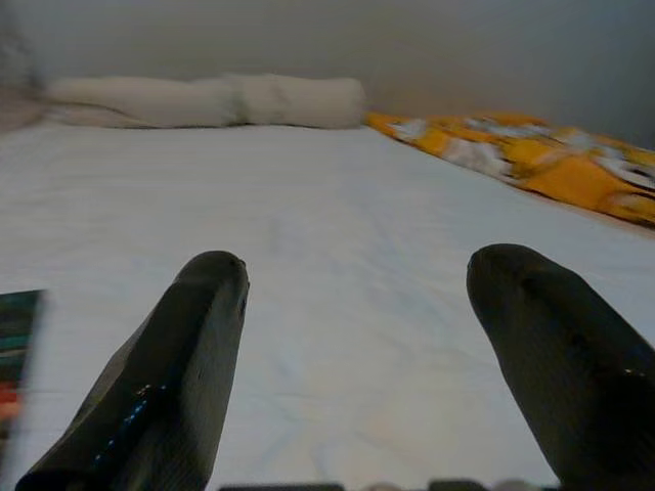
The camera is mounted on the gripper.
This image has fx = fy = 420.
Query: Find the distance between pixel (489, 163) and the camera.
Result: 84.3 cm
Query: Is pixel (166, 228) nearer the camera than pixel (463, 174), or is it the reverse?
Result: Pixel (166, 228)
Query: Which is closer to where the photo was taken from, pixel (518, 385) or pixel (353, 269)?
Result: Pixel (518, 385)
Query: Check whether the distance from the camera to pixel (42, 393) is below 70 cm. (yes/no)
Result: Yes
Query: How far back from the lens is pixel (627, 212)?
Result: 64.3 cm
Query: What's the as-the-crow-flies distance from pixel (489, 163) to pixel (42, 393)?
Result: 80.7 cm
Query: How far is pixel (166, 228) from pixel (463, 174)?
Result: 57.8 cm
